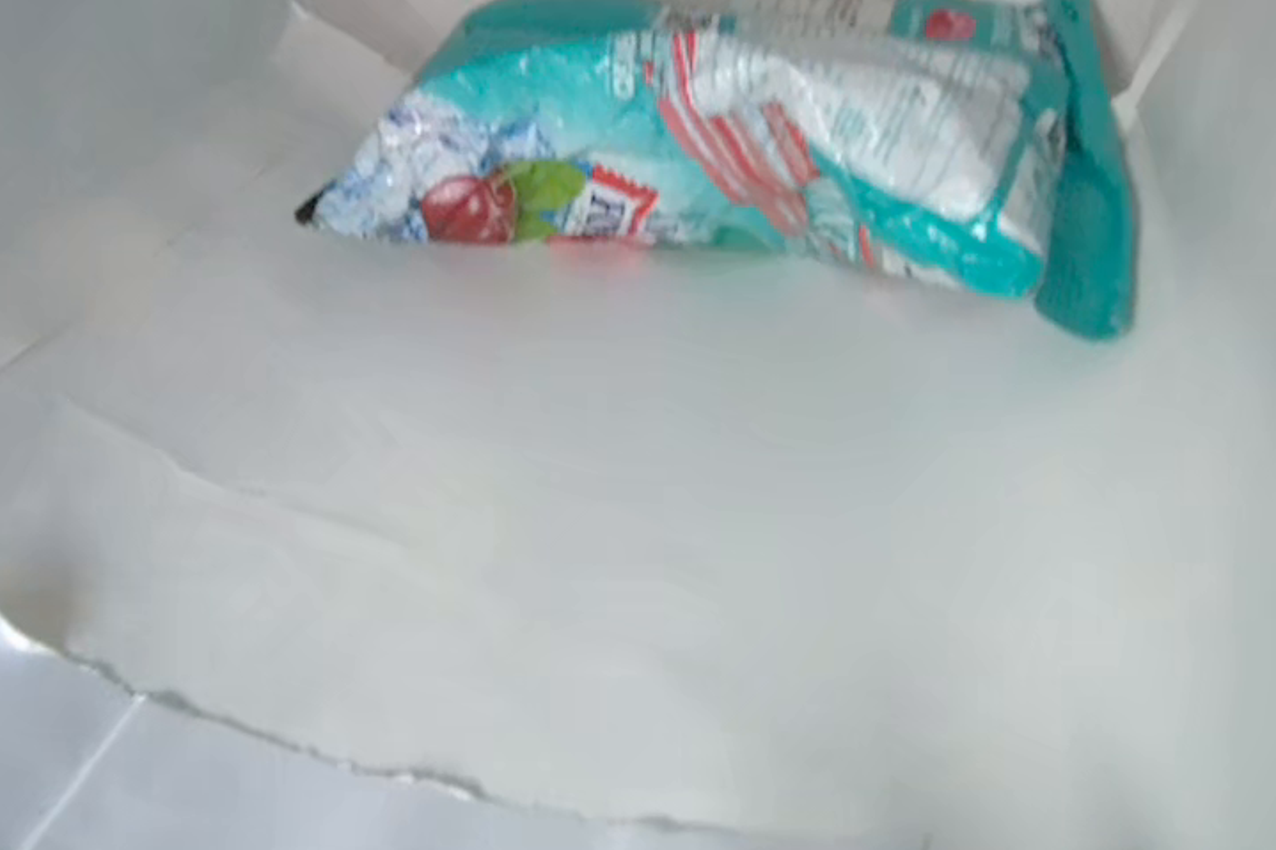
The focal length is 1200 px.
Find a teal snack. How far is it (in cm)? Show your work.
Location: (753, 142)
Endpoints: (422, 69), (1127, 166)
Span in pixels = √((1127 - 422)² + (166 - 69)²) = 712 px
Actual span ≈ 13.7 cm
Depth = focal length × actual span / span in pixels = 1200 × 13.7 / 712 = 23.1 cm
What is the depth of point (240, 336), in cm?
22.7
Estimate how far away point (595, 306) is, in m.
0.23
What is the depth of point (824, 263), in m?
0.23
